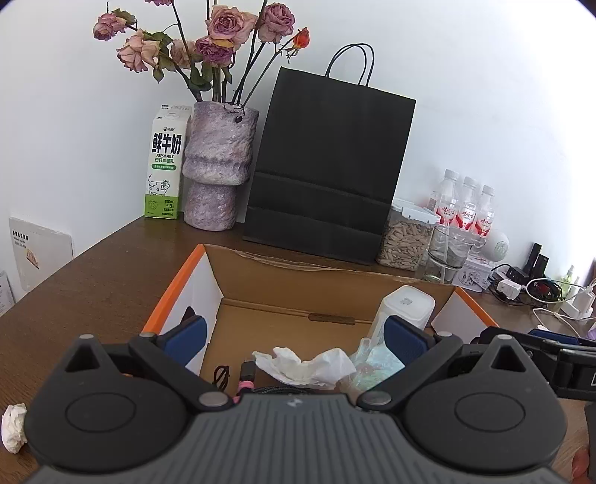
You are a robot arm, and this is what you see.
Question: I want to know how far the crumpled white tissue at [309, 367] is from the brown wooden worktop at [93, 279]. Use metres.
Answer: 0.287 metres

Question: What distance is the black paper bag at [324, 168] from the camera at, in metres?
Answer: 0.465 metres

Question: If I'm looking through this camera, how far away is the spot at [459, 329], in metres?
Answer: 0.294 metres

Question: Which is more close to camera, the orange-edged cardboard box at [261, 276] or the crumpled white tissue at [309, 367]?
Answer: the crumpled white tissue

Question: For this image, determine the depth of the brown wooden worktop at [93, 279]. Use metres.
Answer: 0.285 metres

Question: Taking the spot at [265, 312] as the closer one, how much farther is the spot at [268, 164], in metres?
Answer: 0.151 metres

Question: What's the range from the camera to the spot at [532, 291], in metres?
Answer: 0.558 metres

